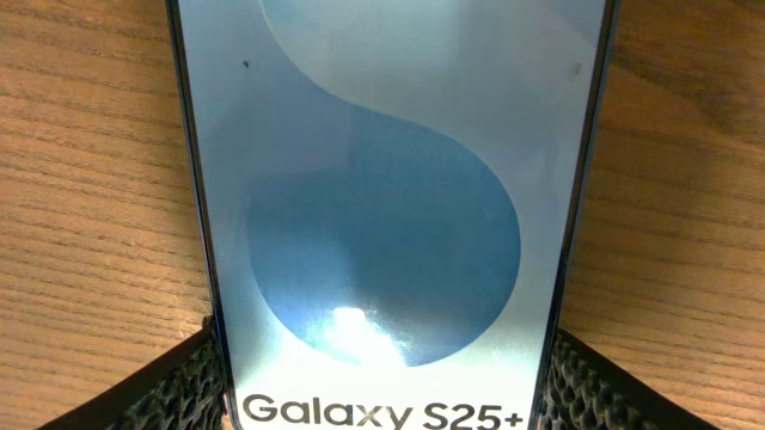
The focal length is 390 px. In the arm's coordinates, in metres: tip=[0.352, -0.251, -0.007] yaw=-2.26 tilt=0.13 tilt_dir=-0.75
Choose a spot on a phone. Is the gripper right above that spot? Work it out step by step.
Phone: pixel (391, 115)
Where the gripper would land: (381, 352)
Error right in the picture ~ 0.001 m
Error up in the picture ~ 0.057 m
Picture right, in the arm's axes = (cos(yaw), sin(yaw)) = (cos(-2.26), sin(-2.26)) = (-0.636, -0.772)
Picture up, in the arm's axes = (-sin(yaw), cos(yaw)) = (0.772, -0.636)
Move = error right * picture right + error up * picture up = 0.001 * (-0.636, -0.772) + 0.057 * (0.772, -0.636) = (0.043, -0.037) m
New position = tip + move = (0.352, -0.251) + (0.043, -0.037) = (0.395, -0.288) m
Distance to move = sqrt(0.043**2 + (-0.037)**2) = 0.057 m
Lined up (within 0.02 m)? 0.057 >= 0.02, so no
